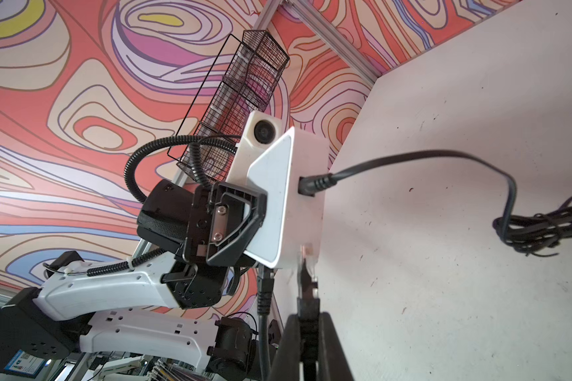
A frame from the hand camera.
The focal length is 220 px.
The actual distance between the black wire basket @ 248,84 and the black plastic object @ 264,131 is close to 0.50 meters.
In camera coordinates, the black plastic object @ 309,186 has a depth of 0.11 meters.
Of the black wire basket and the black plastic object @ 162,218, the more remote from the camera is the black wire basket.
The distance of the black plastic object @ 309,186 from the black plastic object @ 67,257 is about 0.40 meters.
